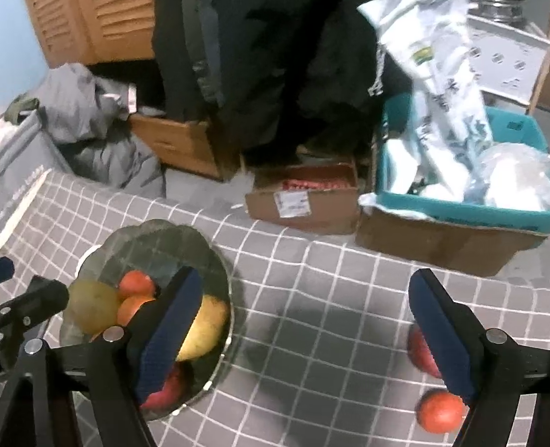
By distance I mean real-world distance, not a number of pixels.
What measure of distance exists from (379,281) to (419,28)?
34.2 cm

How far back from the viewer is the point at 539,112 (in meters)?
1.03

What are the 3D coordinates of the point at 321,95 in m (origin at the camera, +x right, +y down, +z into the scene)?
(0.087, -0.243, 0.544)

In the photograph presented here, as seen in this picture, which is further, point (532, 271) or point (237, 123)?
point (532, 271)

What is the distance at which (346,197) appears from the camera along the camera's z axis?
691mm

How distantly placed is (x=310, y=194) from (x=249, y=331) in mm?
438

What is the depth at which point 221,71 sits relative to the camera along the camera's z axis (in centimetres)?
47.2

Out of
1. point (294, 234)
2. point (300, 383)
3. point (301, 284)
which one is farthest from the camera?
point (294, 234)

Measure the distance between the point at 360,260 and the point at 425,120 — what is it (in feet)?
0.86

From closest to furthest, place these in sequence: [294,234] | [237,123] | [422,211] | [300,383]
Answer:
[300,383] < [294,234] < [422,211] < [237,123]

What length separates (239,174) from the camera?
0.97m

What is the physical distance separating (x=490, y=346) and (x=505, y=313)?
0.30m

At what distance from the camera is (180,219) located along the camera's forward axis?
0.41 m

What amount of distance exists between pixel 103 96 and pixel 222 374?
813mm

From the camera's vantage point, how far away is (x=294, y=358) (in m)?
0.28

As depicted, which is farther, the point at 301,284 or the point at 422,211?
the point at 422,211

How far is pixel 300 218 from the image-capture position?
745 mm

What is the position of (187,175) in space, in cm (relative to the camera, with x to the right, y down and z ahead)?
(-29.7, -15.7, 99.9)

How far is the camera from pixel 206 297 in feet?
0.95

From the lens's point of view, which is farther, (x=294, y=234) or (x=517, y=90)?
(x=517, y=90)

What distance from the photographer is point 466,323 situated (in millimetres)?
73

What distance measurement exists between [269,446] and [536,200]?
52.1 cm

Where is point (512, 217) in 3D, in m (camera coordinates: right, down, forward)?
(0.367, 0.000, 0.375)
